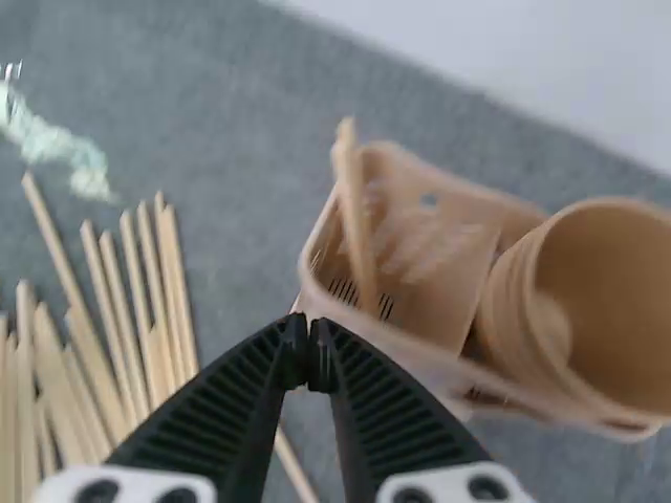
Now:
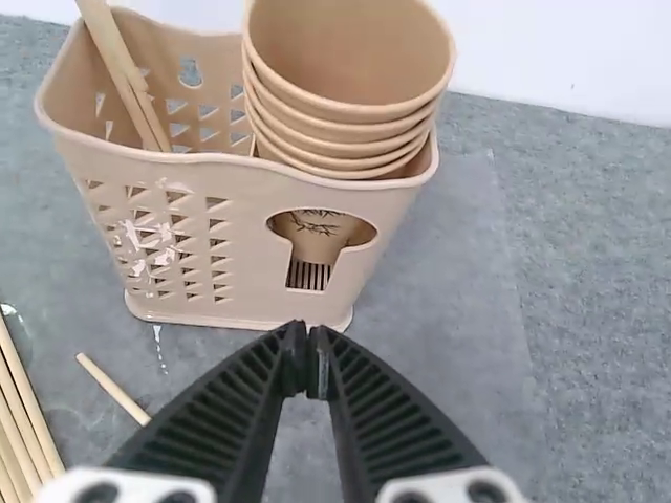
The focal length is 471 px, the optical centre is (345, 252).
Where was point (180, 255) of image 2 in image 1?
hidden
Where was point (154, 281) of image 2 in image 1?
hidden
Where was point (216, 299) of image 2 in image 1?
hidden
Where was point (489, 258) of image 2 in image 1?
hidden
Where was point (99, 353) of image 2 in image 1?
hidden
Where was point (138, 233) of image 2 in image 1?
hidden
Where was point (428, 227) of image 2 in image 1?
hidden
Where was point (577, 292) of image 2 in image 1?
out of view
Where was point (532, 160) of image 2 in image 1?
out of view
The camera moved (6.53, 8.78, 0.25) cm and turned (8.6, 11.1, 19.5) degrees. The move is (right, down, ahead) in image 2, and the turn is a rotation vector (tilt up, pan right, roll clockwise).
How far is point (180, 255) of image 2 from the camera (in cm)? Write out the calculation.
In image 1: hidden, so can't triangulate
Estimated depth: about 23.2 cm
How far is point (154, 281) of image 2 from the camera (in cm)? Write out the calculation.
In image 1: hidden, so can't triangulate
Estimated depth: about 25.5 cm
